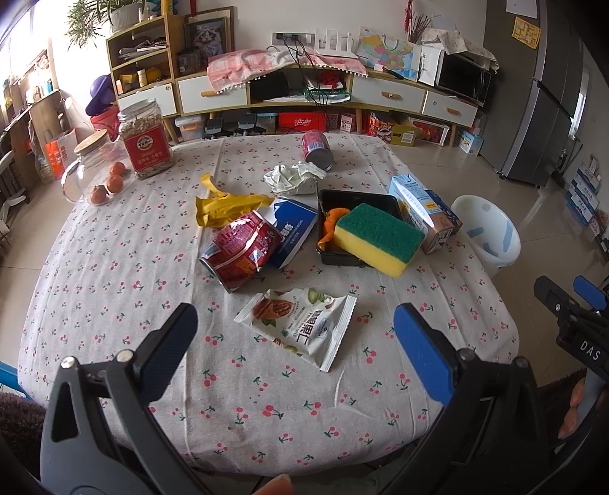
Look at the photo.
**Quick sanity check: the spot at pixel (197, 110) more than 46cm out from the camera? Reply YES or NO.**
YES

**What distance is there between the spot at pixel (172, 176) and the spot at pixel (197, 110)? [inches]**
35.8in

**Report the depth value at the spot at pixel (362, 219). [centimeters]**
24.5cm

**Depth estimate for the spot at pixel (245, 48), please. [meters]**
1.021m

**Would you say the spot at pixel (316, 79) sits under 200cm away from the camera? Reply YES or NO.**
YES

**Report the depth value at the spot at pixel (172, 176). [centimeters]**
39.5cm

